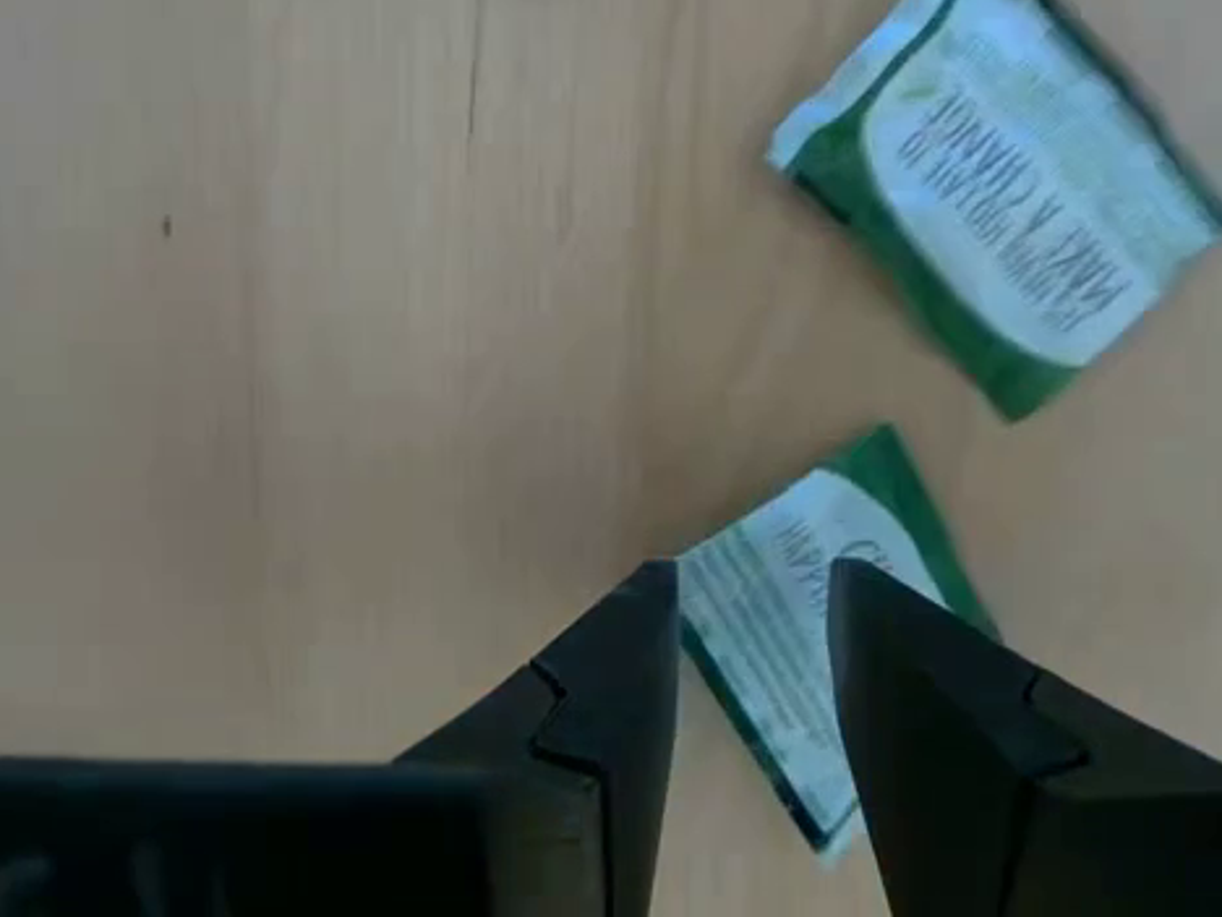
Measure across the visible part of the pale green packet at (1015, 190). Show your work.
True span ≈ 5.1 cm
Opposite edges: (873, 36), (1135, 320)
Span in pixels = √((1135 - 873)² + (320 - 36)²) = 386 px
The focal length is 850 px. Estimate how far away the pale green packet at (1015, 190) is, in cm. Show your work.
Distance = focal length · true span / span in pixels = 850 · 5.1 / 386 = 11.2 cm
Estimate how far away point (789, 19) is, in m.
0.106
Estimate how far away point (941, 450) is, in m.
0.117
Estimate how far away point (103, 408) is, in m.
0.109
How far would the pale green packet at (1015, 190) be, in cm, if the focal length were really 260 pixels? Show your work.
Distance = focal length · true span / span in pixels = 260 · 5.1 / 386 = 3.4 cm
